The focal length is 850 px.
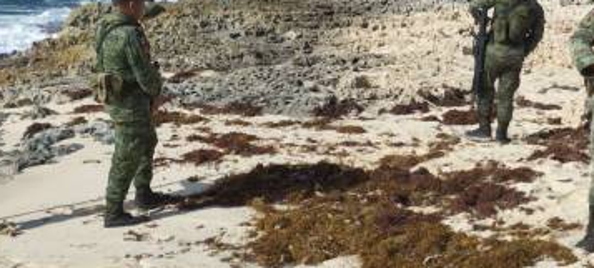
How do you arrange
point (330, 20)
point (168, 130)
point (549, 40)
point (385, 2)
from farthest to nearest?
point (385, 2), point (330, 20), point (549, 40), point (168, 130)

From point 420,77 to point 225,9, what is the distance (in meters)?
15.2

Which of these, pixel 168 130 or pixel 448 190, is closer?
pixel 448 190

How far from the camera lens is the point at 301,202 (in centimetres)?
828

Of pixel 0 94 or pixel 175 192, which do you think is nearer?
pixel 175 192

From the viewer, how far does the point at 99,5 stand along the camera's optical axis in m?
28.4

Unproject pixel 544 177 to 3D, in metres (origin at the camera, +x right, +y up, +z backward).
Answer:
(2.52, -0.44, -8.57)

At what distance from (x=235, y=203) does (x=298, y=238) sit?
4.52ft

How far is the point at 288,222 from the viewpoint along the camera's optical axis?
751 cm

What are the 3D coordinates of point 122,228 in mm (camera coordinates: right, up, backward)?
(-1539, -836, -7718)

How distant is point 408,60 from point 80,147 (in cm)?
798

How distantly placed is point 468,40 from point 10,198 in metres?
12.0

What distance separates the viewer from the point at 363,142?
10.7 metres

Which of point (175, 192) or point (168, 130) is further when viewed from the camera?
point (168, 130)

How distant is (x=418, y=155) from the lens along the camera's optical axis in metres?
9.87

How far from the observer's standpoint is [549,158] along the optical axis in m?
9.21

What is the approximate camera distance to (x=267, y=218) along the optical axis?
769 cm

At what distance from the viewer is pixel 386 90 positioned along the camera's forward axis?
13887 millimetres

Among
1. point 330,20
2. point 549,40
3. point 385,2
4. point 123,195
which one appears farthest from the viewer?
point 385,2

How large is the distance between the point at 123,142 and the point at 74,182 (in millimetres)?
1914

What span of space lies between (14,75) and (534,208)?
14.1m

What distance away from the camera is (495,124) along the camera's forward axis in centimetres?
1166

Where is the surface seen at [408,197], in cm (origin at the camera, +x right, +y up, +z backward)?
(108, -61, -825)
